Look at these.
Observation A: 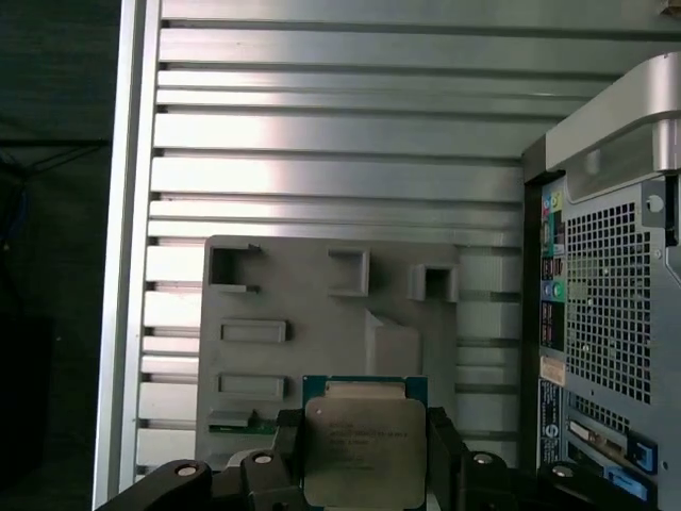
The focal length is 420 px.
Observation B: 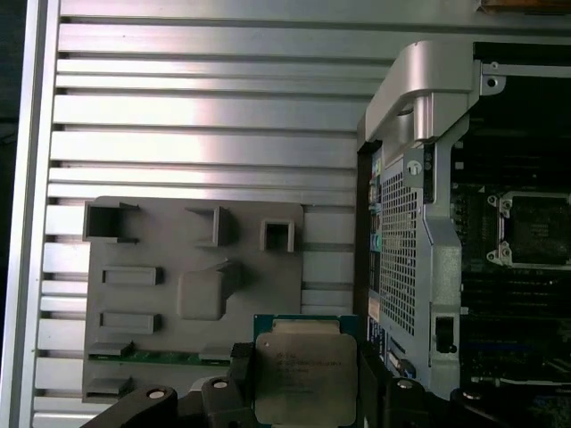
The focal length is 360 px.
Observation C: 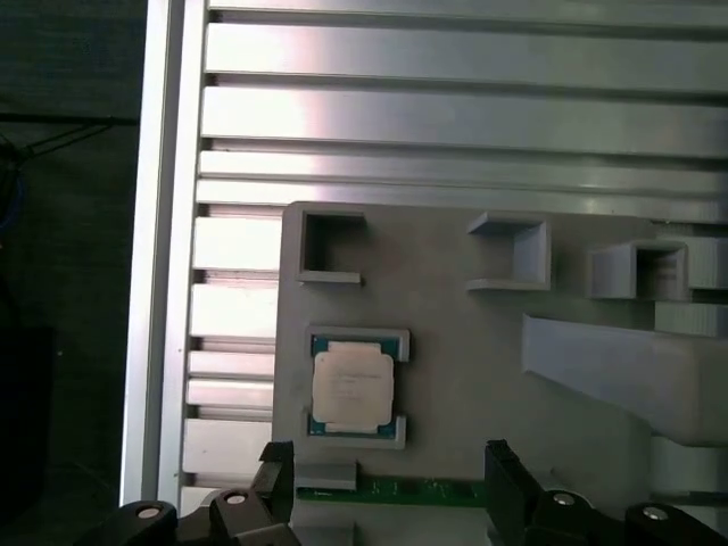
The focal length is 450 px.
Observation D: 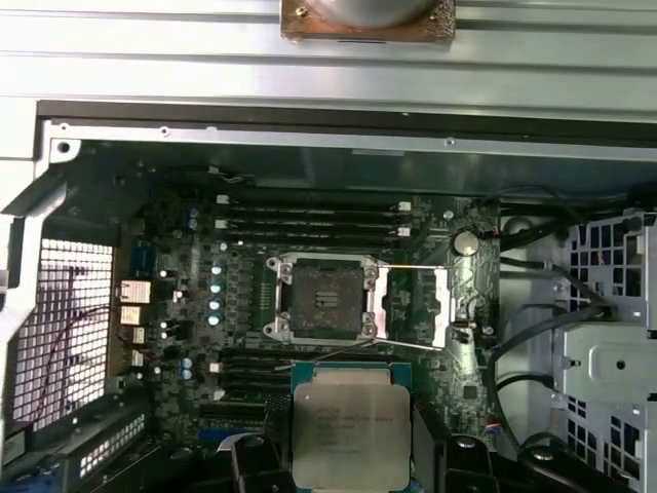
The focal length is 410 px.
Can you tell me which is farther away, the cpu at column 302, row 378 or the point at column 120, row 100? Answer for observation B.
point at column 120, row 100
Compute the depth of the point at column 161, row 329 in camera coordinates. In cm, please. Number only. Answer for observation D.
33.4
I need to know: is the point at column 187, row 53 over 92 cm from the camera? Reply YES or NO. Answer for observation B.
NO
